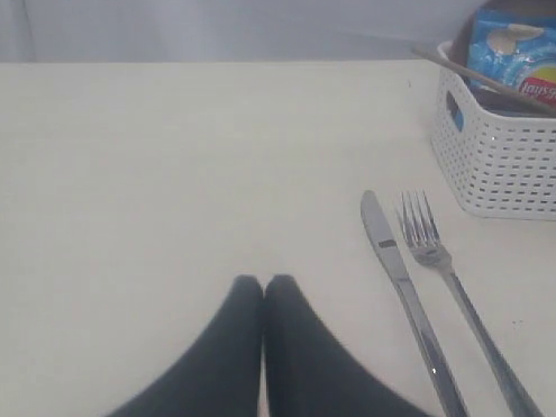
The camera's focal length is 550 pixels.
Between the point at <286, 135> and the point at <420, 37>, the greater distance from the camera belongs to the point at <420, 37>.
The real-world distance between the point at <175, 288> and the point at <127, 42> is approximately 45.7 centimetres.
Of the point at <363, 390> and the point at <191, 320>, nearest the camera position is the point at <363, 390>.
The range from the camera to the point at <228, 124> is 54.5 centimetres.
Of the point at <127, 42> and the point at <175, 288>, the one farther from the camera is the point at <127, 42>.
